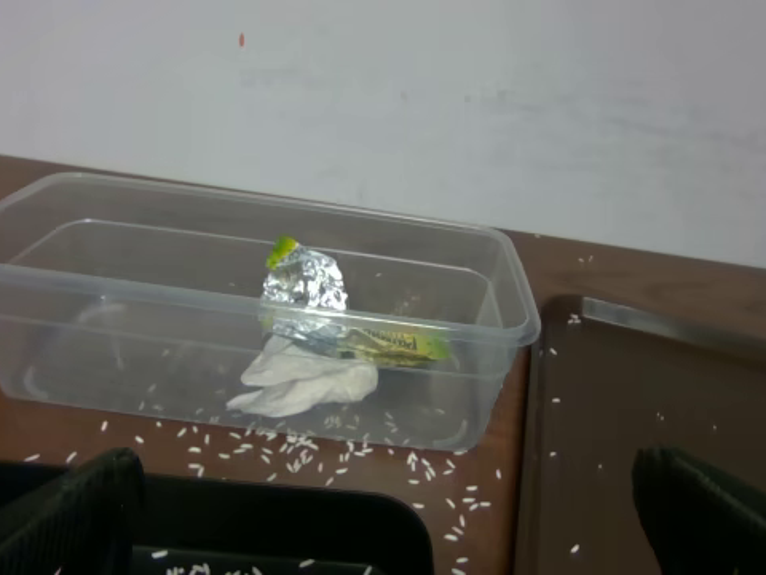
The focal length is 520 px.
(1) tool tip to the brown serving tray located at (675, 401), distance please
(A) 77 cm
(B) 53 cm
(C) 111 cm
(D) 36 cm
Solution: D
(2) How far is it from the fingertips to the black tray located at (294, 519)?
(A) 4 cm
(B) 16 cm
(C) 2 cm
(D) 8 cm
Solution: B
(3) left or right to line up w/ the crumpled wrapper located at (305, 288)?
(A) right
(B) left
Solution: B
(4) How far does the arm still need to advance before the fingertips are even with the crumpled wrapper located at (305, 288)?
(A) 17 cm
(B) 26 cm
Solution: B
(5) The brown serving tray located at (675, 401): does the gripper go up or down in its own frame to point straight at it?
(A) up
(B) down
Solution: B
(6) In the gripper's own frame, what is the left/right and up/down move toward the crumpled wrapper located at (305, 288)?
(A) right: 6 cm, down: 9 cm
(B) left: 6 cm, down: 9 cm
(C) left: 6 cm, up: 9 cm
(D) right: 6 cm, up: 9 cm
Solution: B
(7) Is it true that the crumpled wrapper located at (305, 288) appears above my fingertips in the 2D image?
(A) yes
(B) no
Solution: A
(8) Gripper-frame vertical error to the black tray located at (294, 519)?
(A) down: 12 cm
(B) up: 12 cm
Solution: A
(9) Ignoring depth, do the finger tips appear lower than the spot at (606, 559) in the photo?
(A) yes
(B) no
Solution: B
